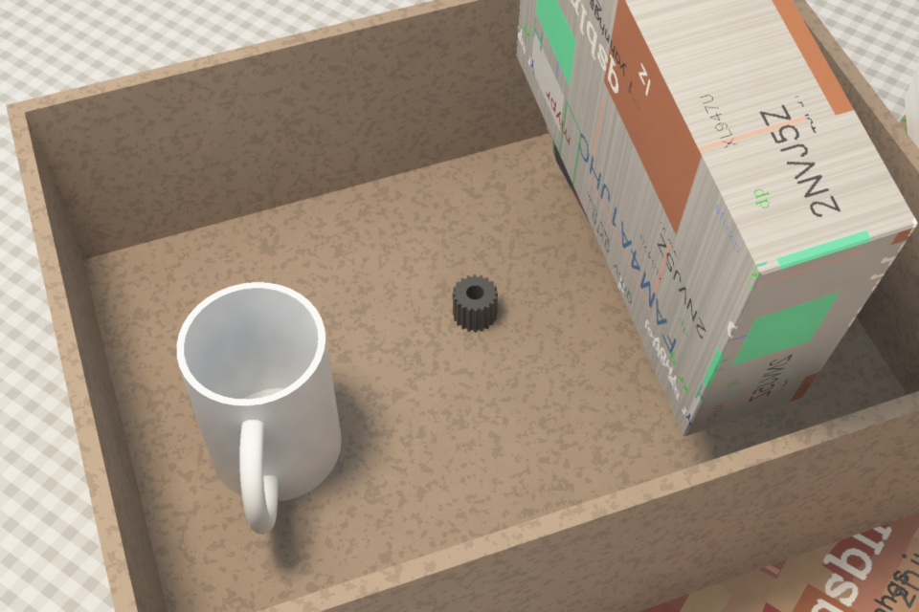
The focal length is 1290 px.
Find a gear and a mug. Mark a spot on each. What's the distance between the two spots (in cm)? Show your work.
Gear: at (475, 303), depth ≈ 67.4 cm
Mug: at (257, 362), depth ≈ 64.1 cm
Gap across the image ≈ 11.3 cm
Depth gap = 67.4 − 64.1 = 3.3 cm
Straight-line distance = √(gap across the image² + depth gap²) = √(11.3² + 3.3²) = 11.8 cm
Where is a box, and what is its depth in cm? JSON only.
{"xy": [717, 187], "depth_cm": 44.1}
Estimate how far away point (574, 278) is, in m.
0.708
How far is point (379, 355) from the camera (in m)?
0.679
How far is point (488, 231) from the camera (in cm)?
72.7
